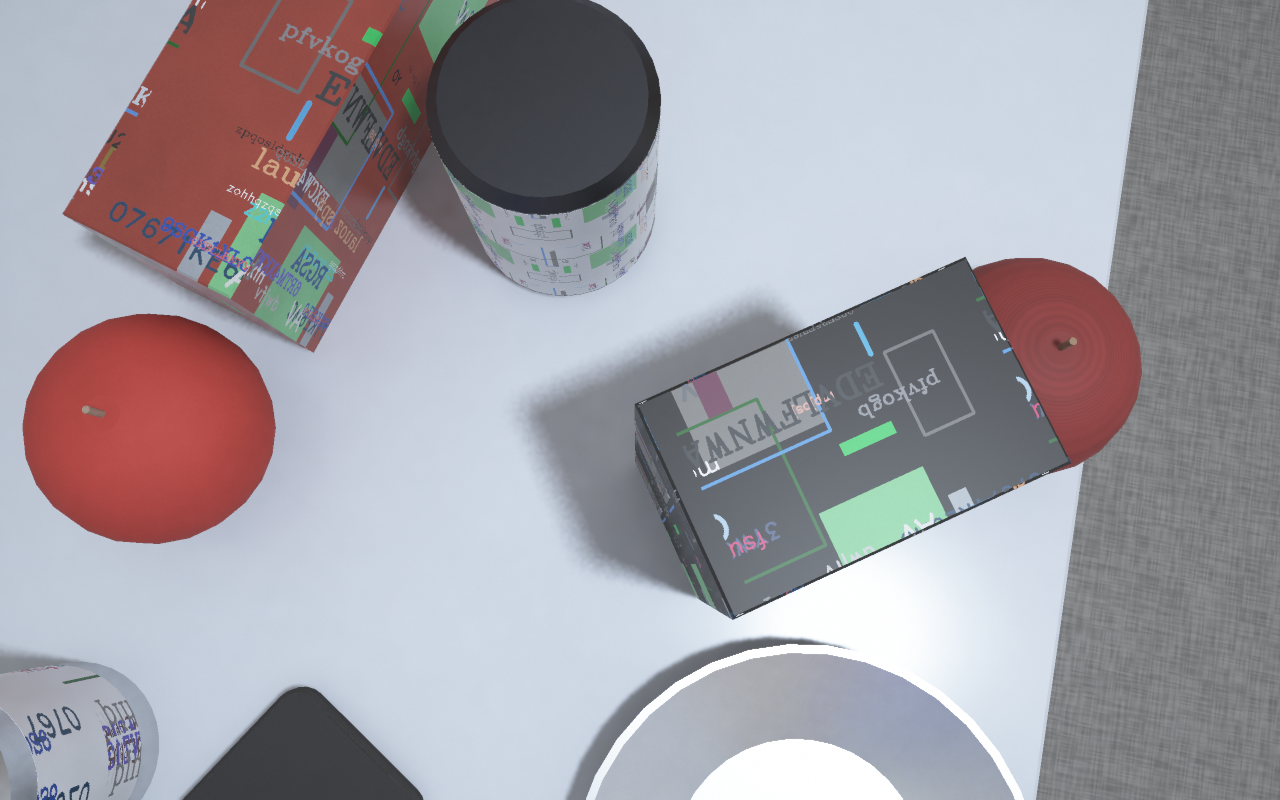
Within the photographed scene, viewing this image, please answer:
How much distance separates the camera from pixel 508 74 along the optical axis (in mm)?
330

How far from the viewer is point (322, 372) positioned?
42.8 centimetres

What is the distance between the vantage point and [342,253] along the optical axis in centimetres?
40.8

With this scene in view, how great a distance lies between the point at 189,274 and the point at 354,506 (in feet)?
0.389

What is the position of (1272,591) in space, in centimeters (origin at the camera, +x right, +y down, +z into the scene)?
(63.8, 19.3, 107.0)

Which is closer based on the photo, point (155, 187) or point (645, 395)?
point (155, 187)

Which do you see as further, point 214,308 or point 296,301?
point 214,308

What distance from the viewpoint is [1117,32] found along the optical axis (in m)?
0.451

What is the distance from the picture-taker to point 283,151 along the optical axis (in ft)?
1.138

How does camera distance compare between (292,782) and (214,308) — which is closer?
(292,782)

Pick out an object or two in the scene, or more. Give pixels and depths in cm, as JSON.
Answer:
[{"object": "can", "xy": [550, 139], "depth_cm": 32.7}]

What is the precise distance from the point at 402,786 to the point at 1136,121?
3.517 feet

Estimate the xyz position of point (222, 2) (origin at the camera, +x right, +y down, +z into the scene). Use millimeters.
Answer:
(-140, -133, 355)

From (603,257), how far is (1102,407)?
0.594ft

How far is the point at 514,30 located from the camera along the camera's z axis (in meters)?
0.333

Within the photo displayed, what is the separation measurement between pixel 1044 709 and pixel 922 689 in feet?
0.194

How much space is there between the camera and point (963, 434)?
268 millimetres

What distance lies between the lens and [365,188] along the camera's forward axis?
40.0 cm
